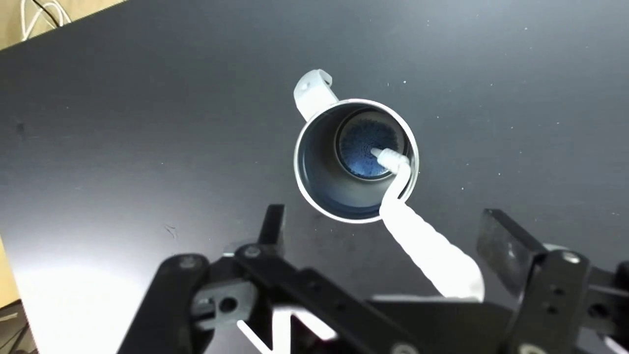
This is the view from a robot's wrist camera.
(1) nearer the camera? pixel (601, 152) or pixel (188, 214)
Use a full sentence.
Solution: Comparing pixel (601, 152) and pixel (188, 214), the smaller distance from the camera belongs to pixel (601, 152).
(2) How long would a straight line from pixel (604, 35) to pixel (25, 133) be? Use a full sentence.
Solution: The distance of pixel (604, 35) from pixel (25, 133) is about 81.4 centimetres.
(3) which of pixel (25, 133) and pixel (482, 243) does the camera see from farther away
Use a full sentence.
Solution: Checking pixel (25, 133) against pixel (482, 243), the farther from the camera turns out to be pixel (25, 133).
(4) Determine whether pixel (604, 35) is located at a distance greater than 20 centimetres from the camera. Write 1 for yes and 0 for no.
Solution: 1
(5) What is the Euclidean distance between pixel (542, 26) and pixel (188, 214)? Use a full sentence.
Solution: Measured in 3D, the distance from pixel (542, 26) to pixel (188, 214) is 52.3 centimetres.
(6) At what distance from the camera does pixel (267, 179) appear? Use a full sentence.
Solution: Seen from the camera, pixel (267, 179) lies at a depth of 50.8 centimetres.
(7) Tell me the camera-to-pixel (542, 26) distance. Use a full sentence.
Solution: Pixel (542, 26) lies at roughly 41.5 centimetres from the camera.
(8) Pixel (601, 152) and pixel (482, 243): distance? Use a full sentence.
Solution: The 3D distance between pixel (601, 152) and pixel (482, 243) comes to 37.4 centimetres.
